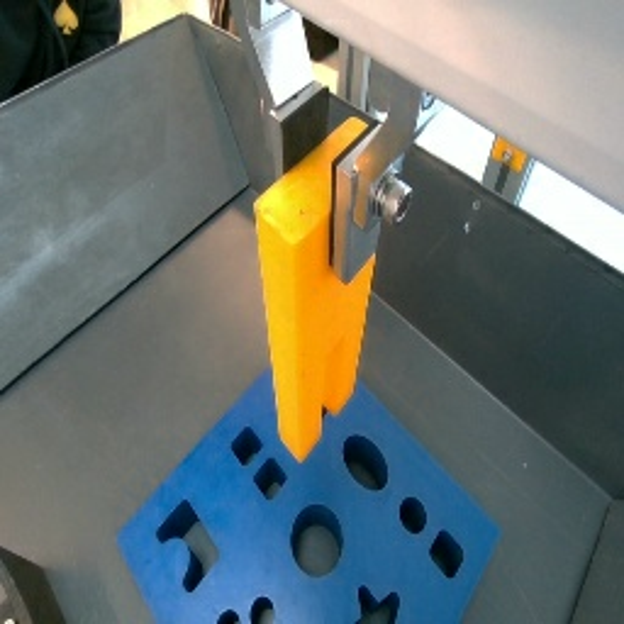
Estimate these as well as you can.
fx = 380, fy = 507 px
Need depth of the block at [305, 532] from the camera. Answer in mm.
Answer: 357 mm.
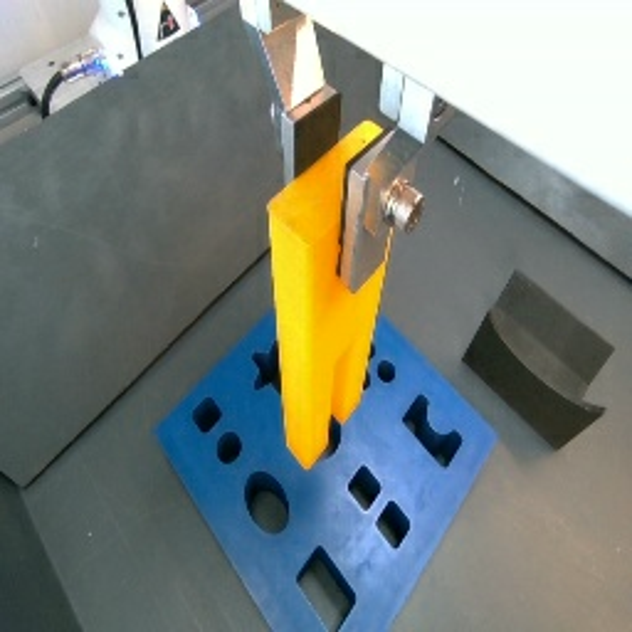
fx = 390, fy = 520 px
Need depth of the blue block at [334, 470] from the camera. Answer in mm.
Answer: 345 mm.
